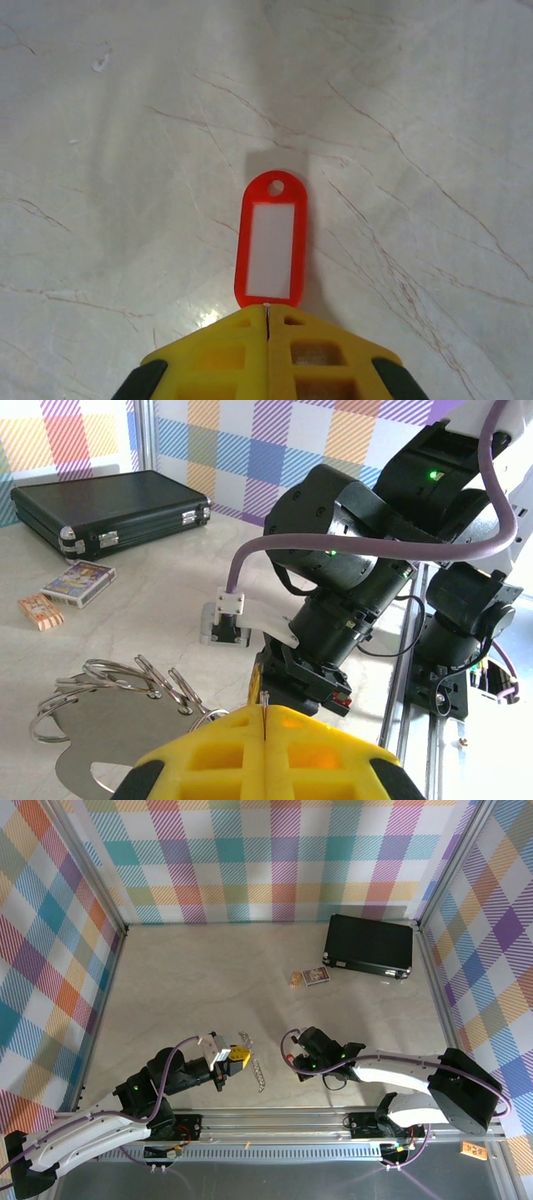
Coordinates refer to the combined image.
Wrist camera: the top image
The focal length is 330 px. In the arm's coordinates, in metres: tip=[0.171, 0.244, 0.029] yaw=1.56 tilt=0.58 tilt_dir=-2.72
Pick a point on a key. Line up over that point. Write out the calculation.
Key: at (270, 241)
Where the gripper would land: (283, 307)
Offset right in the picture ≈ -0.003 m
Offset up in the picture ≈ 0.023 m
Picture right, in the arm's axes = (cos(yaw), sin(yaw)) = (cos(1.56), sin(1.56)) = (0.011, 1.000)
Picture up, in the arm's axes = (-sin(yaw), cos(yaw)) = (-1.000, 0.011)
Move = offset right × picture right + offset up × picture up = -0.003 × (0.011, 1.000) + 0.023 × (-1.000, 0.011) = (-0.023, -0.003) m
Target = tip + move = (0.171, 0.244) + (-0.023, -0.003) = (0.148, 0.241) m
Distance to move = √((-0.023)² + (-0.003)²) = 0.023 m
Already lined up (within 0.02 m)? 0.023 ≥ 0.02, so no
